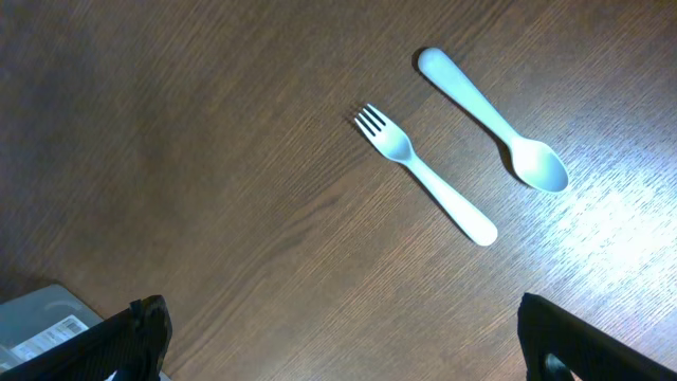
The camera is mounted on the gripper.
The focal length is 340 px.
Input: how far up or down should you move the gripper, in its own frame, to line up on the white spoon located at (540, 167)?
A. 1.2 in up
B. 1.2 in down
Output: B
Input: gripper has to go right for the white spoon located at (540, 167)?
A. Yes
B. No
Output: A
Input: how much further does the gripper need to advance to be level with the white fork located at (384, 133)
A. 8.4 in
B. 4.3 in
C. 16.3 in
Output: A
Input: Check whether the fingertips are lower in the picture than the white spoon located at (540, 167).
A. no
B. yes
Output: B
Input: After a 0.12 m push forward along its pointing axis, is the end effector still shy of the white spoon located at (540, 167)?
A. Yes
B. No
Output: A
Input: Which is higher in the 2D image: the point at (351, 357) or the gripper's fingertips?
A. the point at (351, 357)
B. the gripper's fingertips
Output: B
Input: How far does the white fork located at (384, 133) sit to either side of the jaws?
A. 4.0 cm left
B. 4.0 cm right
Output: B
